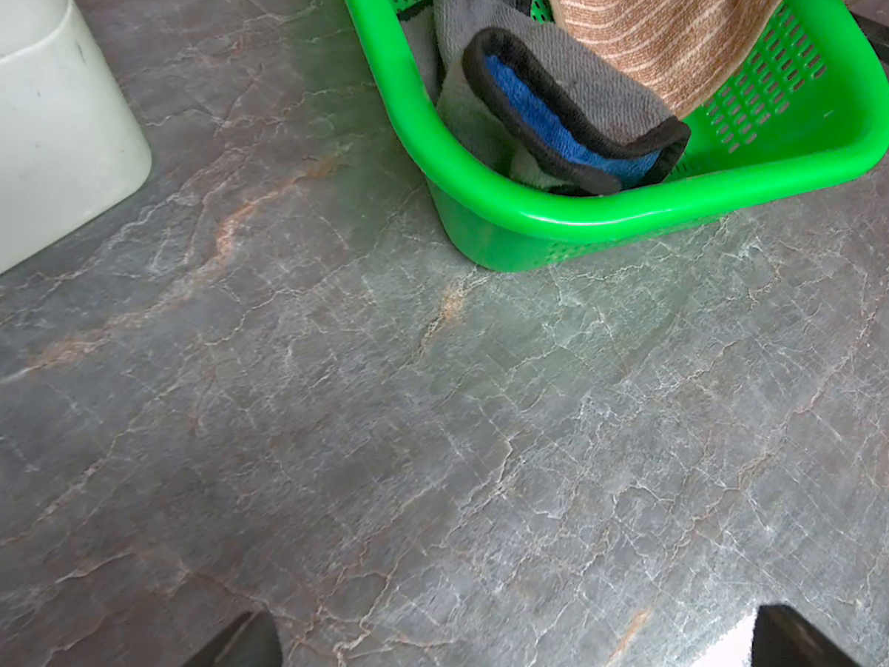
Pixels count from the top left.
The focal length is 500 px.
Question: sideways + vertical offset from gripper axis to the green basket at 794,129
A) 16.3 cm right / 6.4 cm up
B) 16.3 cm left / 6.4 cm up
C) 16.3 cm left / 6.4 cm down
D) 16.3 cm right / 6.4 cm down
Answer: A) 16.3 cm right / 6.4 cm up

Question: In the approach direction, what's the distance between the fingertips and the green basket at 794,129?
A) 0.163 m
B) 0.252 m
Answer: B) 0.252 m

